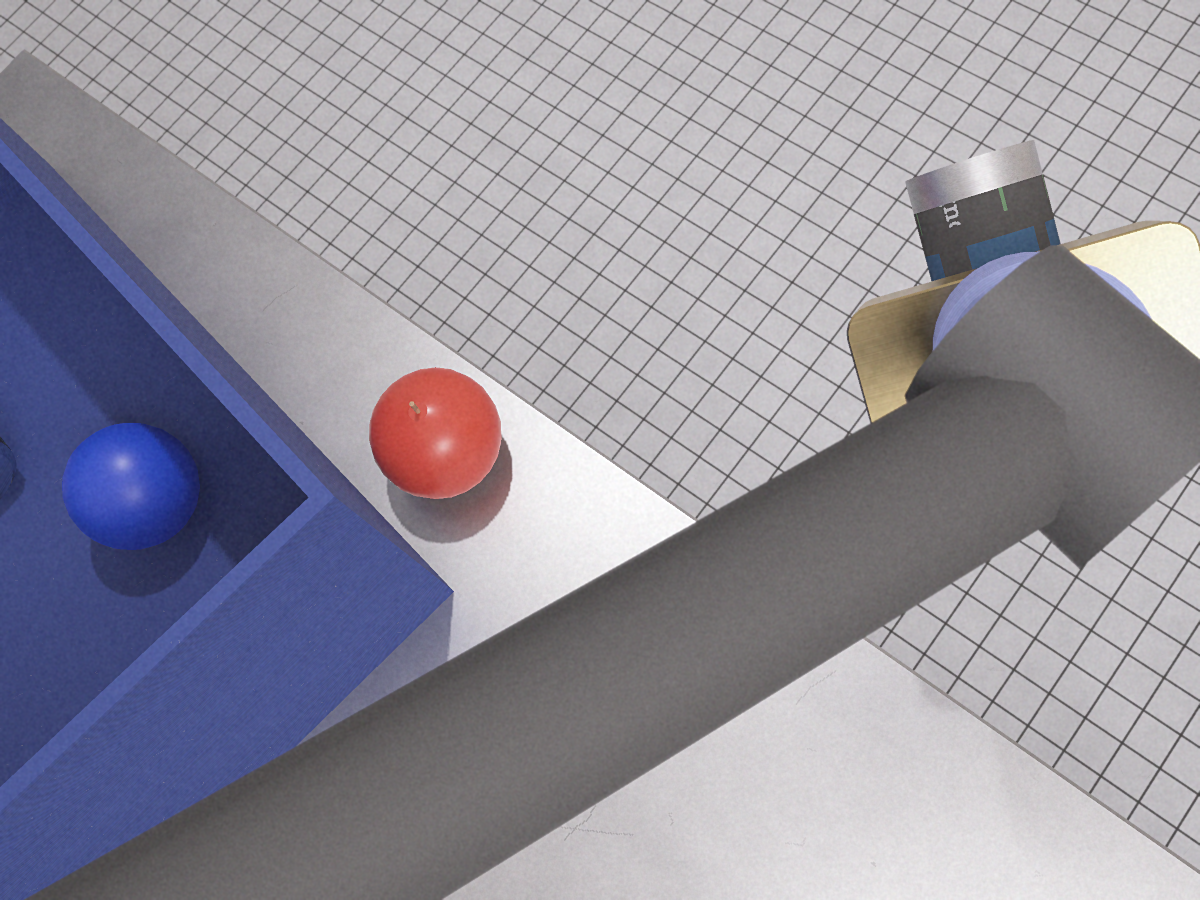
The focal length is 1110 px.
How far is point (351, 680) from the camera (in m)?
0.556
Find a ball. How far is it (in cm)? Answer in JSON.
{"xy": [130, 486], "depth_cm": 55.2}
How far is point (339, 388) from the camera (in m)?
0.626
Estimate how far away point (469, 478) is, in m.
0.558
